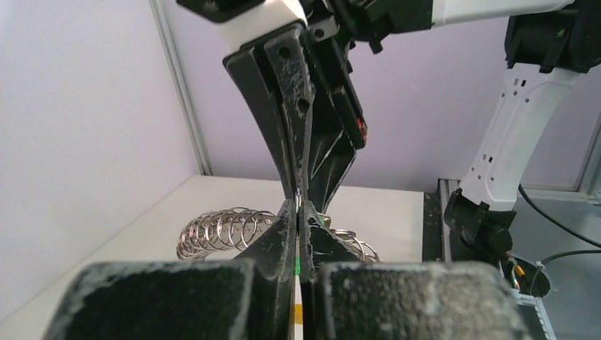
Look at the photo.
Q: Does the camera see the point at [393, 163] at a greater distance than the point at [539, 61]?
a) Yes
b) No
A: a)
Q: What's the camera depth reading for the point at [392, 221]?
a) 669 mm
b) 370 mm
c) 1212 mm
A: a)
Q: between the point at [583, 149] and the point at [137, 144] which is further from camera
a) the point at [137, 144]
b) the point at [583, 149]
A: a)
Q: I'm wondering how far the point at [583, 149] is from the point at [137, 144].
a) 1039 mm
b) 2603 mm
c) 1644 mm
d) 656 mm
A: a)
Q: What's the depth to the point at [461, 132]?
a) 2592 mm
b) 4907 mm
c) 724 mm
d) 1370 mm
A: c)
